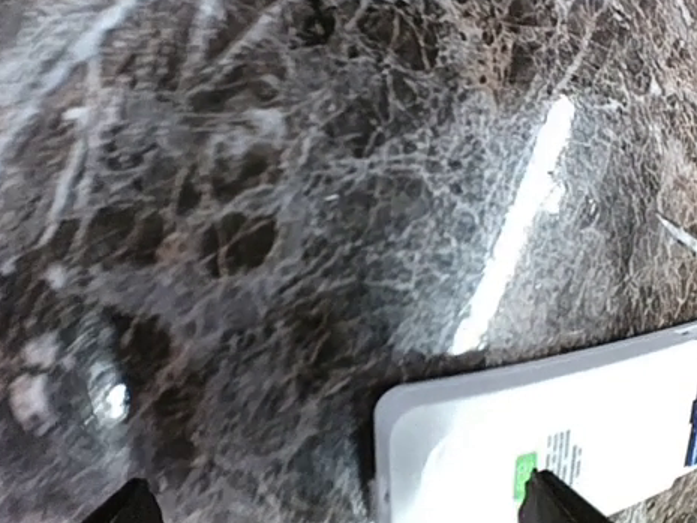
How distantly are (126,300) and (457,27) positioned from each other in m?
0.109

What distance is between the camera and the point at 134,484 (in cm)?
8.7

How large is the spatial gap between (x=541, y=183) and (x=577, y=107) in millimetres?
26

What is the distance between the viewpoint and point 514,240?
0.440 ft

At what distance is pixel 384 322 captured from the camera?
0.425 ft

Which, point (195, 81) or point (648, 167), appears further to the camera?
point (648, 167)

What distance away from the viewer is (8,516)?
0.377 ft

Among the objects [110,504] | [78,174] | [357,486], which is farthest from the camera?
[357,486]

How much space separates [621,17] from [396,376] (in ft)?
0.424

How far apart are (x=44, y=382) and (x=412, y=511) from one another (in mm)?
99

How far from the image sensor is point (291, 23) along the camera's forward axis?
115 mm

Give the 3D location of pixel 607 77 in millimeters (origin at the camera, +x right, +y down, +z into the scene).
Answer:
(79, -54, 135)

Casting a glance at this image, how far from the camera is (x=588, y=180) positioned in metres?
0.137

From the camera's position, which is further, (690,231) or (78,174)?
(690,231)

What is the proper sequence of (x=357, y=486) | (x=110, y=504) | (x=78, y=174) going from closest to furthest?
(x=110, y=504), (x=78, y=174), (x=357, y=486)

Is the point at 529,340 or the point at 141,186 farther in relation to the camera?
the point at 529,340

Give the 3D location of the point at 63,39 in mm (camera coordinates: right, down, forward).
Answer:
(-69, -54, 104)

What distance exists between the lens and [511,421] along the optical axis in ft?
0.399

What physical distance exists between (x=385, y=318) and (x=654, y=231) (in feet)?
0.304

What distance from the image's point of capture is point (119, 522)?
2.94 inches

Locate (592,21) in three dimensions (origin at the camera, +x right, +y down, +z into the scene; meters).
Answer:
(0.075, -0.071, 0.132)

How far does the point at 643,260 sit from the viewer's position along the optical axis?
0.145 m

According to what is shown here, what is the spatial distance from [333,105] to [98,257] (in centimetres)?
6.8
